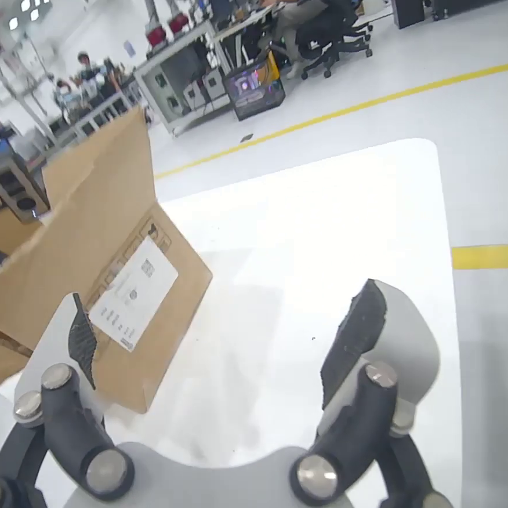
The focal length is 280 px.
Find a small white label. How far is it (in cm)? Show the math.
Pixel: (137, 296)
Opposite edges: (107, 335), (166, 257)
Size in the image = sqrt((166 - 107)**2 + (335 - 257)**2) = 98 px
True size ~ 12.7 cm
Distance = focal length * true size / size in the image = 280 * 12.7 / 98 = 36.3 cm
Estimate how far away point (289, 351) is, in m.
0.32
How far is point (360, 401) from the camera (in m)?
0.07
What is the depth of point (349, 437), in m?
0.06
